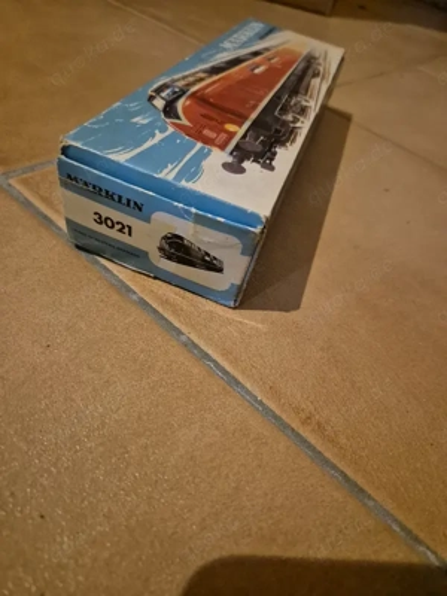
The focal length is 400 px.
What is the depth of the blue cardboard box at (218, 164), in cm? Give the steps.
Endpoints: (254, 19), (146, 274)
Physical span ≈ 16.5 cm
Span in the image = √((254 - 146)² + (274 - 19)²) = 277 px
Distance from the camera = focal length × physical span / span in the image = 400 × 16.5 / 277 = 23.8 cm
